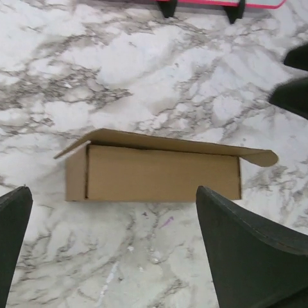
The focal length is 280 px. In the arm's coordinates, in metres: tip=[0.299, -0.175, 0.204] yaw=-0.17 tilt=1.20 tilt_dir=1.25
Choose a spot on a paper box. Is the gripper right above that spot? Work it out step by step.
Paper box: pixel (160, 173)
Going straight down, the gripper lands at: (59, 219)
Gap right in the image ≈ 0.083 m
Gap up in the image ≈ 0.040 m
Image right, in the arm's axes = (cos(yaw), sin(yaw)) = (cos(-0.17), sin(-0.17)) = (0.986, -0.169)
Image up, in the arm's axes = (-sin(yaw), cos(yaw)) = (0.169, 0.986)
Move = gap right × image right + gap up × image up = 0.083 × (0.986, -0.169) + 0.040 × (0.169, 0.986) = (0.089, 0.025) m
New position = tip + move = (0.299, -0.175) + (0.089, 0.025) = (0.388, -0.150) m
Length of the move = √(0.089² + 0.025²) = 0.092 m
Lined up (within 0.02 m)? 0.092 ≥ 0.02, so no
